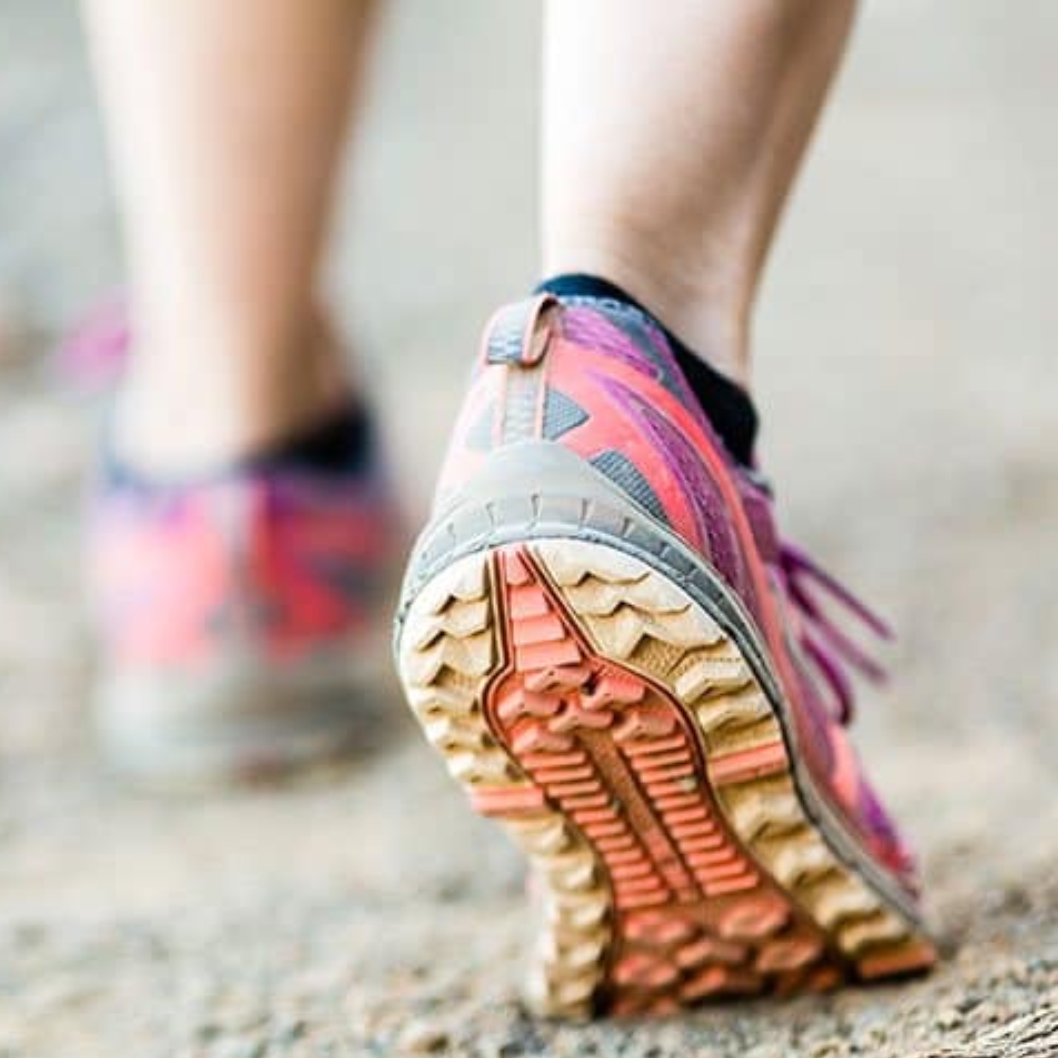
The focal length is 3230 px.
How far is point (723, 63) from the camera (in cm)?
82.2
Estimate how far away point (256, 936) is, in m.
1.080
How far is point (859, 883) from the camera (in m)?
0.848
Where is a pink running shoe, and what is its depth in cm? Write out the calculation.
Pixel: (643, 681)
Endpoints: (503, 314), (763, 987)
Apparent size = √((763 − 503)² + (987 − 314)²) = 721 px
True size ≈ 18.0 cm
Depth = focal length × true size ÷ apparent size = 3230 × 18.0 ÷ 721 = 80.6 cm
